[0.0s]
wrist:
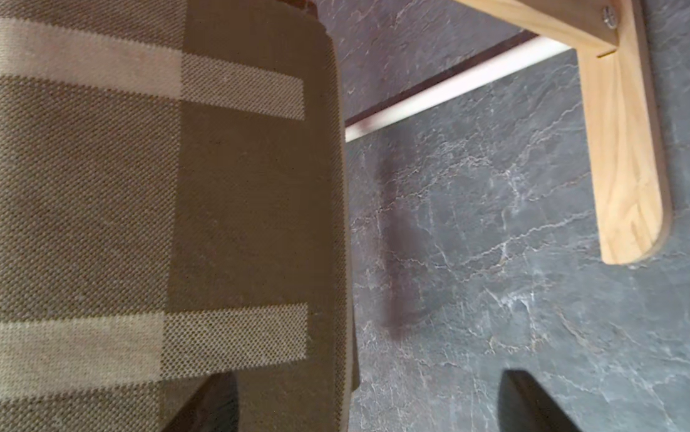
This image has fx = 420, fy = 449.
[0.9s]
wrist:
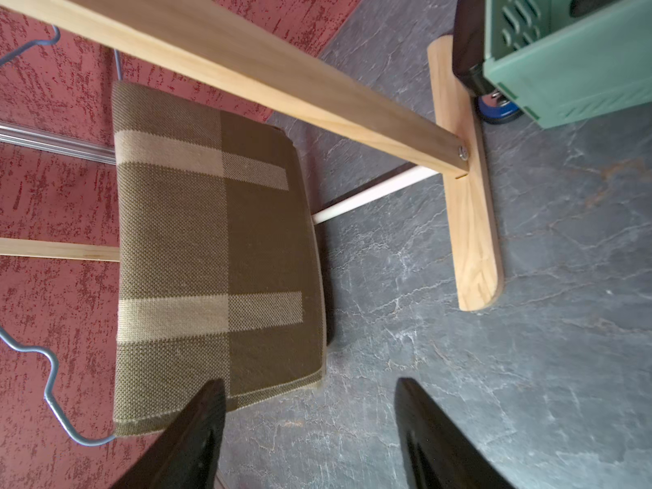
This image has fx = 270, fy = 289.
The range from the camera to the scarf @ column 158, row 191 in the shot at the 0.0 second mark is 8.8 in.
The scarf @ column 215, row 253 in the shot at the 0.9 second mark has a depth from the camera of 9.5 in.
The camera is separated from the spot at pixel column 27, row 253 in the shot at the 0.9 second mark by 17.8 in.
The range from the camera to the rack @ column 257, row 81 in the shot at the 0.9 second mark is 4.6 in.
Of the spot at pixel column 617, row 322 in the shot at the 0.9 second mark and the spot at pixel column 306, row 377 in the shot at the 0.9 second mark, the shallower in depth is the spot at pixel column 617, row 322 in the shot at the 0.9 second mark.
